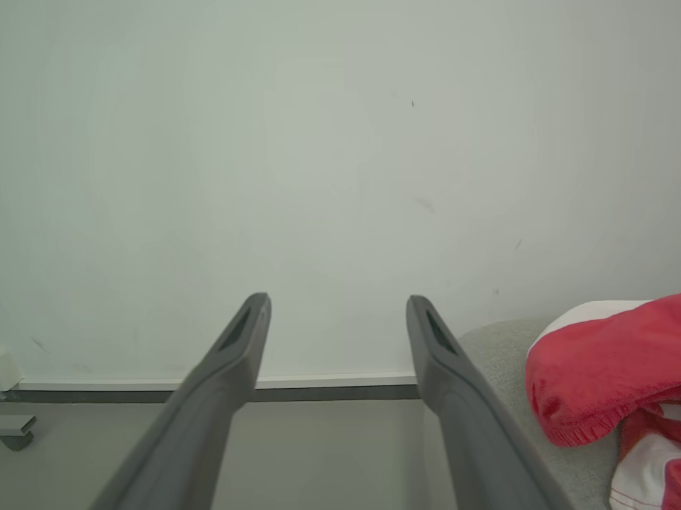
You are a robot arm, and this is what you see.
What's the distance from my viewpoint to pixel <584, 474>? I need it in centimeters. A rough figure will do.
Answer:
22 cm
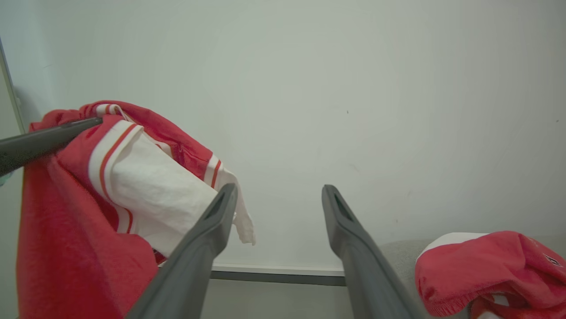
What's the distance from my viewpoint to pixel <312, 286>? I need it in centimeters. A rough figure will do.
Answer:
78 cm
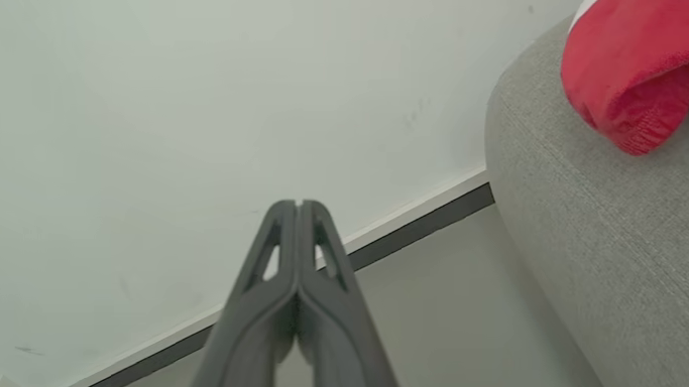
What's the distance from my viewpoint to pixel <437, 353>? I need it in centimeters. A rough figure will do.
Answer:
66 cm
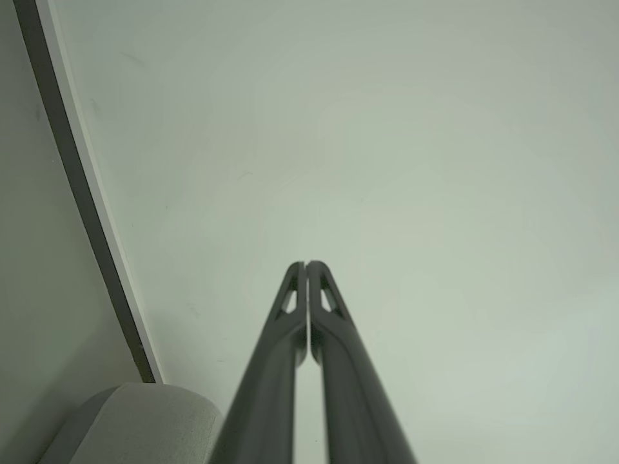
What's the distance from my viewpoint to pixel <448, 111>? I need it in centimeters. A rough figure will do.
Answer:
59 cm
